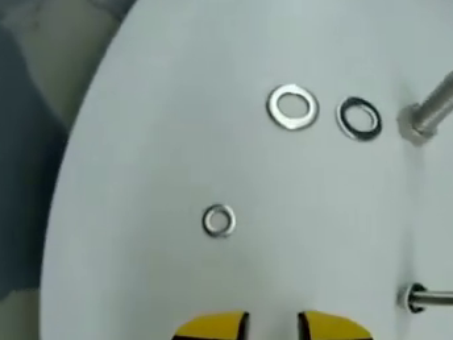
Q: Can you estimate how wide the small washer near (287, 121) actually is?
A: 3.5 centimeters.
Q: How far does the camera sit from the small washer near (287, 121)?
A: 18.0 centimeters.
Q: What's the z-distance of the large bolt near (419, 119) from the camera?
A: 17.3 centimeters.
